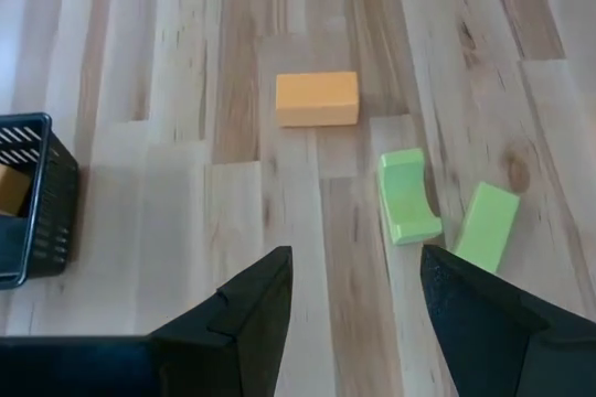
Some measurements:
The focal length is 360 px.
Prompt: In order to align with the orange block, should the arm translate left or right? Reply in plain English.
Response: With the gripper as reference, the orange block sits to the left.

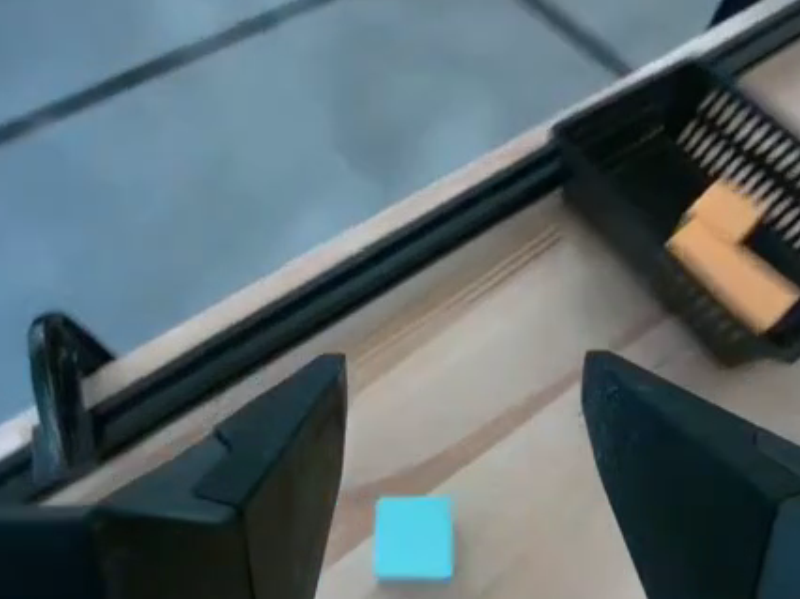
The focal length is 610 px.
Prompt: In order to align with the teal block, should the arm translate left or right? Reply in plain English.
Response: With the gripper as reference, the teal block sits to the left.

